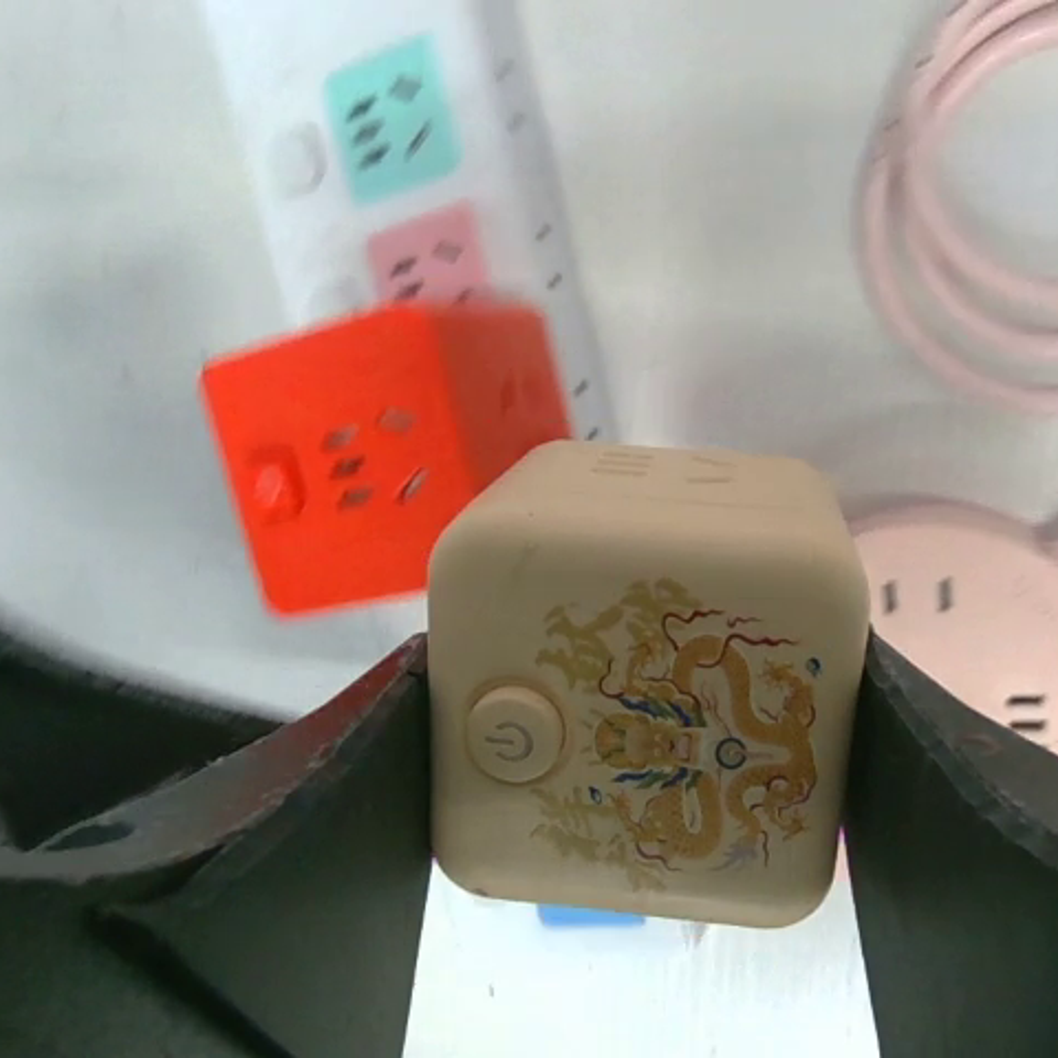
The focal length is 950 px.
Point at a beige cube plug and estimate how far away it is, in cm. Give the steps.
Position in the image: (646, 574)
Opposite edges: (429, 655), (855, 701)
Span in pixels = sqrt((855 - 429)**2 + (701 - 655)**2) = 428 px
Physical span ~ 5.5 cm
Distance = focal length * physical span / span in pixels = 950 * 5.5 / 428 = 12.2 cm
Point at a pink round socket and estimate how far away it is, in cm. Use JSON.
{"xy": [997, 622], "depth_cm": 22.2}
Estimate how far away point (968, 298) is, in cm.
23.3
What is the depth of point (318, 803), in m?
0.084
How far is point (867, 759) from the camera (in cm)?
12.2
